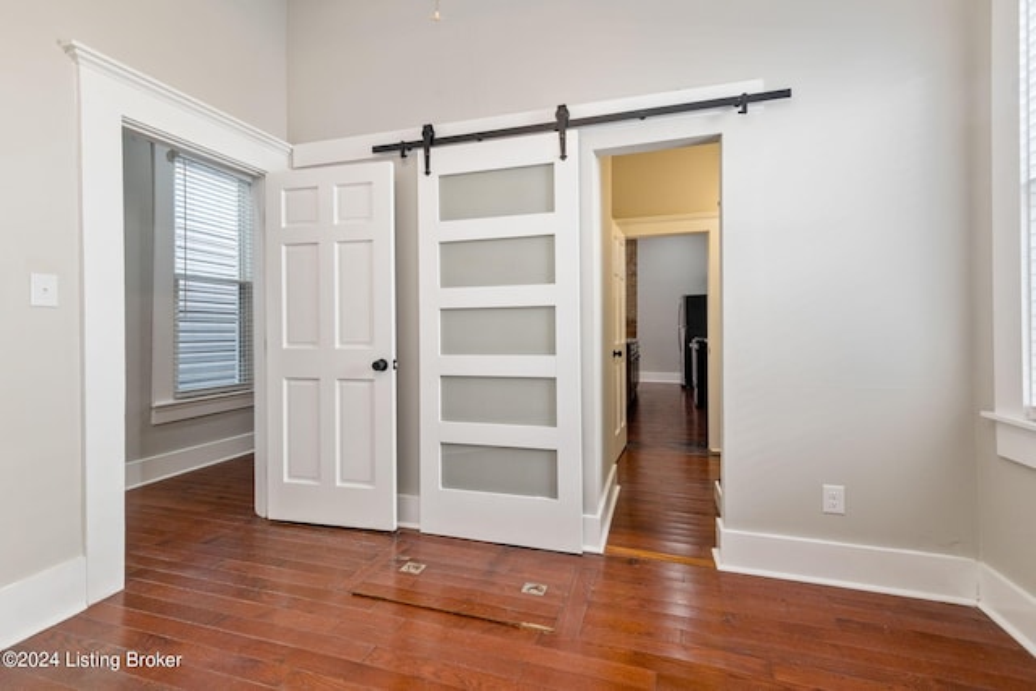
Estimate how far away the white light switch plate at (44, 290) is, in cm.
178.1
